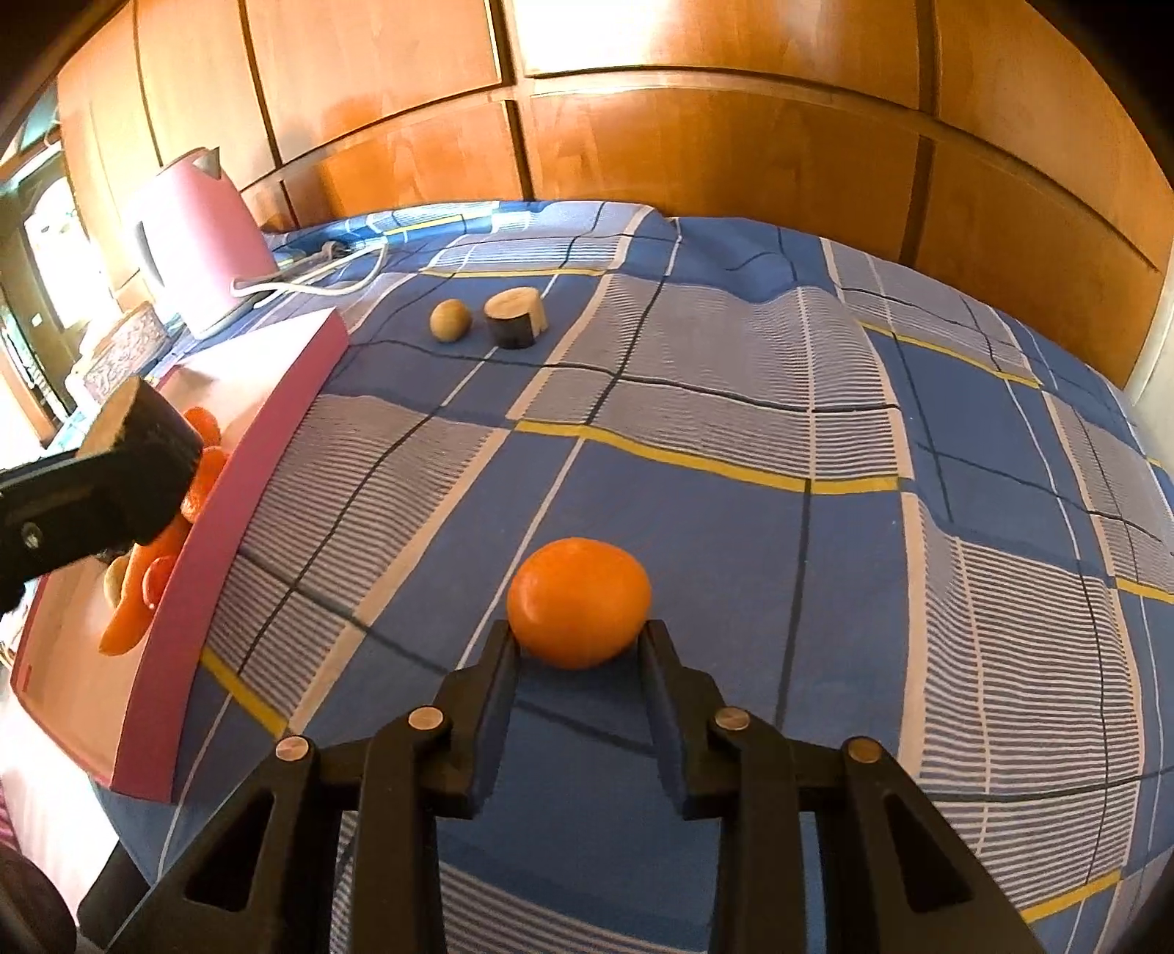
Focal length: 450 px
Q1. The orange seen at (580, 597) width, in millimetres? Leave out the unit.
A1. 34

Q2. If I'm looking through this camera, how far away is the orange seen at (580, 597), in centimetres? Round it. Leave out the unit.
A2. 11

